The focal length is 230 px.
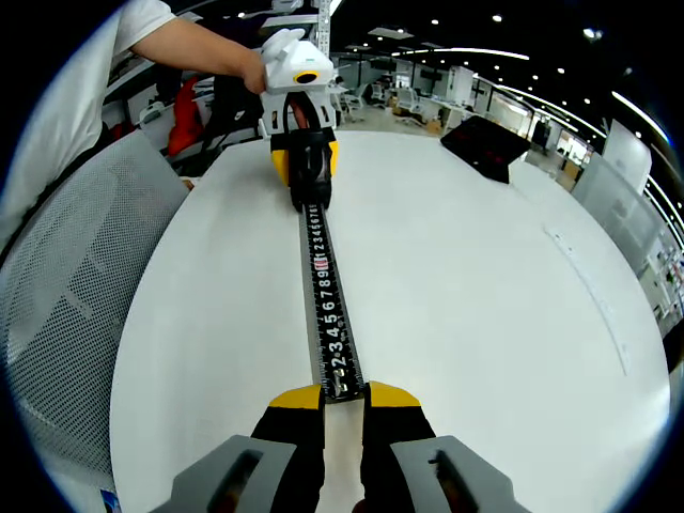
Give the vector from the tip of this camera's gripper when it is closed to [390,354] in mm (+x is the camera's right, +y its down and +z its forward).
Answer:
(27, -6, 20)

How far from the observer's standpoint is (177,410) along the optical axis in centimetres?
10.2

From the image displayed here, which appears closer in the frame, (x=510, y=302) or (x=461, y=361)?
(x=461, y=361)

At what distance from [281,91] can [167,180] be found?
23.0 centimetres

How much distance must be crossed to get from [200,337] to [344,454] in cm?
13.1

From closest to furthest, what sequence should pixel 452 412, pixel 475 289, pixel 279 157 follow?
pixel 452 412 < pixel 475 289 < pixel 279 157

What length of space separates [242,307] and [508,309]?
23.3cm

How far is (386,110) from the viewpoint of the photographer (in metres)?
4.241

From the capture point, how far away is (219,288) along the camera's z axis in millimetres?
176

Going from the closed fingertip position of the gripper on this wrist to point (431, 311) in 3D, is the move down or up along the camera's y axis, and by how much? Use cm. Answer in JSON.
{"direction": "up", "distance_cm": 3.0}

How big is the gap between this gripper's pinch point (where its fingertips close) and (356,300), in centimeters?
6.2

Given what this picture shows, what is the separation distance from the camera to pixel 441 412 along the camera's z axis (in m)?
0.117

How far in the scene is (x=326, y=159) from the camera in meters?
0.221

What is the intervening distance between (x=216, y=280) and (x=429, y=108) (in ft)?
17.020

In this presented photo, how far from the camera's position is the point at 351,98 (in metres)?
3.922

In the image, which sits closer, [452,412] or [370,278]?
[452,412]

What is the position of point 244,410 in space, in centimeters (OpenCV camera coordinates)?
(-6.3, 8.8, 11.3)

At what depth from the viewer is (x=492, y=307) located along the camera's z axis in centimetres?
17.1

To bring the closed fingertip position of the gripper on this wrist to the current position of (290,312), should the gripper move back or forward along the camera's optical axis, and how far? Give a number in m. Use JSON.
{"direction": "forward", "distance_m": 0.039}

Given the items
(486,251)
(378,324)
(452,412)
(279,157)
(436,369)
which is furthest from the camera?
(279,157)

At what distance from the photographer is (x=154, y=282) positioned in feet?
0.570

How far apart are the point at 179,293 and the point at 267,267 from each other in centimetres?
9.1

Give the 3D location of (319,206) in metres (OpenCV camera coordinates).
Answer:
(-0.027, -0.068, 0.231)

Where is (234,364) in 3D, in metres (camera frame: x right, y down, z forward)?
(-0.076, 0.064, 0.133)

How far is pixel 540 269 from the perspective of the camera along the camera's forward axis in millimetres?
205

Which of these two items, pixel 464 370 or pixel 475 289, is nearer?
pixel 464 370

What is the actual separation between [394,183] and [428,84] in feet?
20.305
